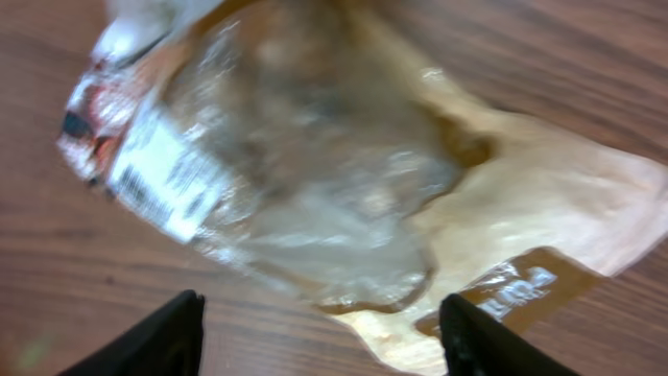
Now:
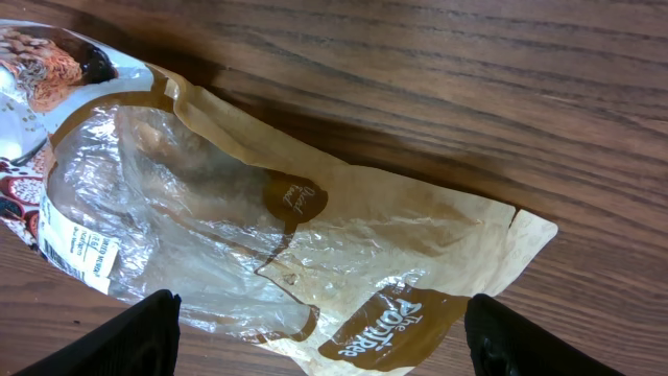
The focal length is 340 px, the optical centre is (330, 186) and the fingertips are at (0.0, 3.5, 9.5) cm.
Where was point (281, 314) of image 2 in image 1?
[382, 280]
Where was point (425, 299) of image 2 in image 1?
[562, 270]
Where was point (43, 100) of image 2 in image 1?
out of view
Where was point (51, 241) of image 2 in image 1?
[138, 170]
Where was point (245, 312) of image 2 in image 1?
[339, 277]
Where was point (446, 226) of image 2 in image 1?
[615, 187]
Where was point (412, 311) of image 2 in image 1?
[545, 284]
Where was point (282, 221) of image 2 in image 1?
[455, 159]
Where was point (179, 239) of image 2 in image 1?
[314, 175]
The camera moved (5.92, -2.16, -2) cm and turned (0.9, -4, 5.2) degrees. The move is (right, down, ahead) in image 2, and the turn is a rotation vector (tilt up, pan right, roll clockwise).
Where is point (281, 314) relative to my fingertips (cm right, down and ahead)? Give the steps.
In image 1: (382, 280)
Lens distortion: small
With the camera's turn undone = (382, 280) rotated by (-0.9, 4, -5.2) degrees = (416, 281)
Parallax in x = 416 - 281 = 135 px
Pixels from centre = 416 - 330 = 86 px
Depth = (focal length * move right - pixels from centre * move ahead) / parallax = (340 * 5.92 - 86 * (-2)) / 135 = (2012.8 - (-172)) / 135 = 2184.8 / 135 = 16.2 cm
Right of the camera = (x - centre x) * depth / focal length = (281 - 330) * 16.2 / 340 = -2.3 cm
Down from the camera = (y - centre y) * depth / focal length = (314 - 186) * 16.2 / 340 = 6.1 cm
Offset = (right, down, depth) - fingertips = (-2.3, 6.1, 16.2) - (0.0, 3.5, 9.5) = (-2.3, 2.6, 6.7) cm
Between the fingers? no
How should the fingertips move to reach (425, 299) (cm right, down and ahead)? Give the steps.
In image 1: (562, 270)
Lens distortion: small
With the camera's turn undone = (562, 270) rotated by (-0.9, 4, -5.2) degrees = (607, 257)
Parallax in x = 607 - 425 = 182 px
Pixels from centre = 607 - 330 = 277 px
Depth = (focal length * move right - pixels from centre * move ahead) / parallax = (340 * 5.92 - 277 * (-2)) / 182 = (2012.8 - (-554)) / 182 = 2566.8 / 182 = 14.1 cm
Right of the camera = (x - centre x) * depth / focal length = (425 - 330) * 14.1 / 340 = 3.9 cm
Down from the camera = (y - centre y) * depth / focal length = (299 - 186) * 14.1 / 340 = 4.7 cm
Offset = (right, down, depth) - fingertips = (3.9, 4.7, 14.1) - (0.0, 3.5, 9.5) = (3.9, 1.2, 4.6) cm
Between the fingers? no
